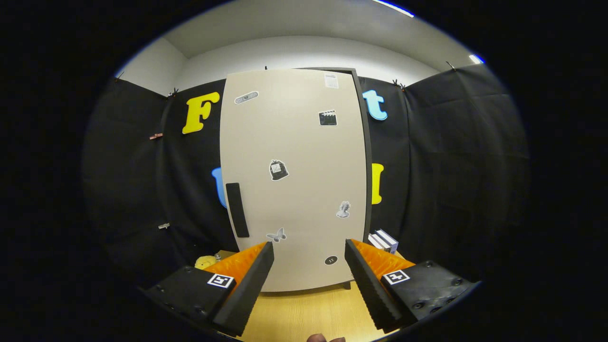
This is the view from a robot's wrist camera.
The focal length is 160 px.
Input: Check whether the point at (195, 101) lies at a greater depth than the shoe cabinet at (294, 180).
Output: yes
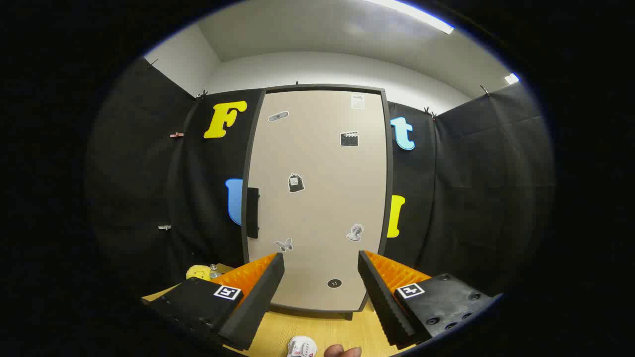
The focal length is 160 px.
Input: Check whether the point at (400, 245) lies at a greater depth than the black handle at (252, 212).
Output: yes
